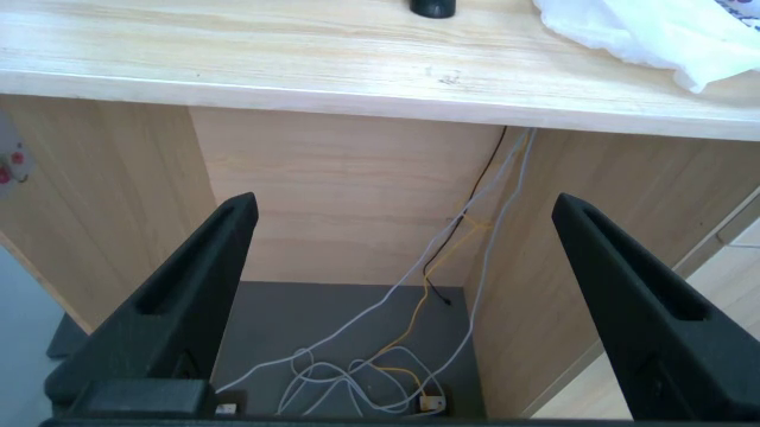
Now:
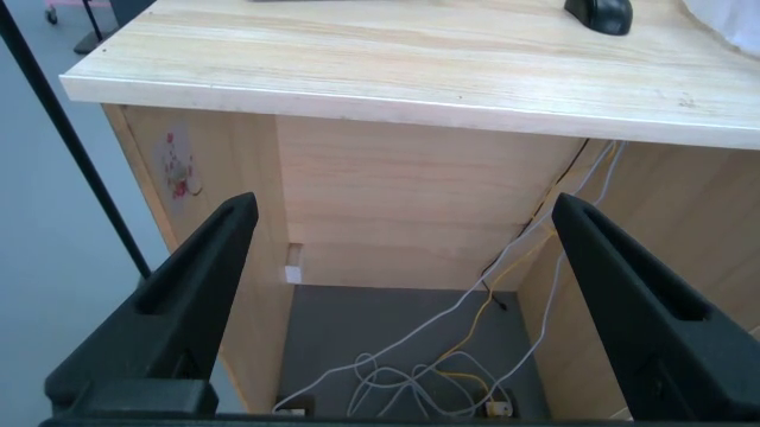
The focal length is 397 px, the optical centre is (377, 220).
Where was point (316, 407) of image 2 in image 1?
[248, 402]
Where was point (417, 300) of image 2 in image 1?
[360, 295]
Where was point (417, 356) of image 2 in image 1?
[354, 351]
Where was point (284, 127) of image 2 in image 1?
[199, 119]
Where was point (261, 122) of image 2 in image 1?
[162, 115]
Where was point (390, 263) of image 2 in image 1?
[330, 258]
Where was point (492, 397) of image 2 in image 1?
[423, 391]
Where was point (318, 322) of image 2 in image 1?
[259, 317]
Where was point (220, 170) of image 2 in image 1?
[77, 158]
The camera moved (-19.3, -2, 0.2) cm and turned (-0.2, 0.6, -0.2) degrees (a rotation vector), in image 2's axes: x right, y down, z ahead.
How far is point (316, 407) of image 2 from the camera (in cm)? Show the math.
In image 1: (248, 402)
Lens distortion: small
Without the rotation = (248, 402) rotated by (0.2, -0.6, 0.2) degrees = (243, 400)
Shift in x = 243 - 316 = -73 px
Pixels from centre = 243 - 377 = -134 px
Depth = (focal length × move right - pixels from centre × move ahead) / shift = (397 × (-19.3) - (-134) × 0.2) / (-73) = (-7662.1 - (-26.8)) / (-73) = -7635.3 / (-73) = 104.6 cm
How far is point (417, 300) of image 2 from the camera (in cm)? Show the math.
In image 1: (360, 295)
Lens distortion: small
Without the rotation = (360, 295) rotated by (0.2, -0.6, 0.2) degrees = (356, 294)
Shift in x = 356 - 417 = -61 px
Pixels from centre = 356 - 377 = -21 px
Depth = (focal length × move right - pixels from centre × move ahead) / shift = (397 × (-19.3) - (-21) × 0.2) / (-61) = (-7662.1 - (-4.2)) / (-61) = -7657.9 / (-61) = 125.5 cm
